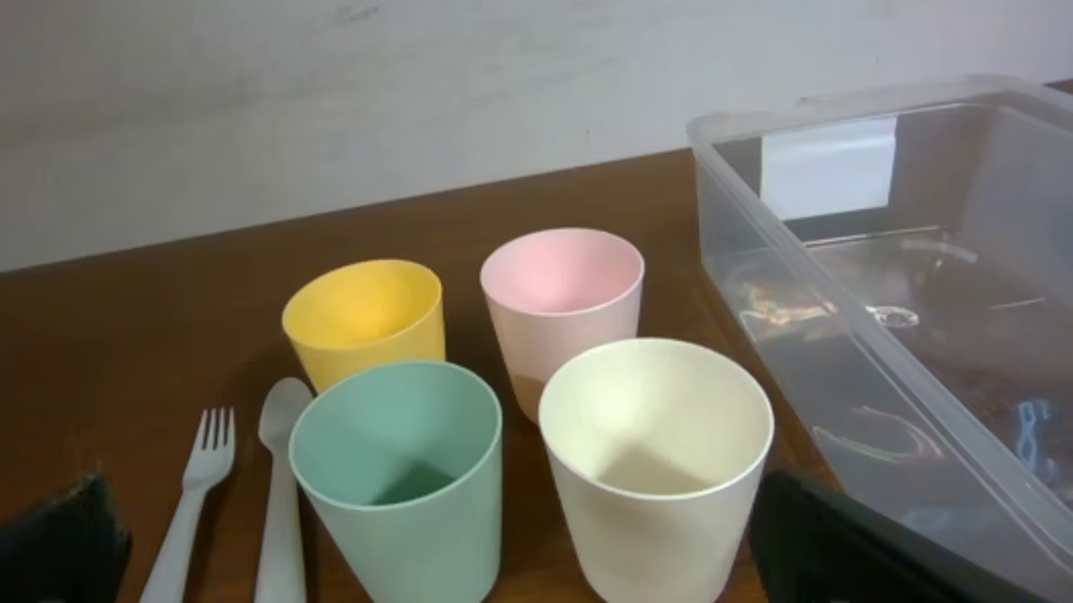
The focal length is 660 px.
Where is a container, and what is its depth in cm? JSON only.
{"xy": [897, 199], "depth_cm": 41.9}
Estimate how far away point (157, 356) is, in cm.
46.7
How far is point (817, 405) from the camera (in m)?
0.30
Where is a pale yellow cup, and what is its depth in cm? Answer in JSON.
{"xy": [364, 313], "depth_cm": 35.1}
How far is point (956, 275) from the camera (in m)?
0.39
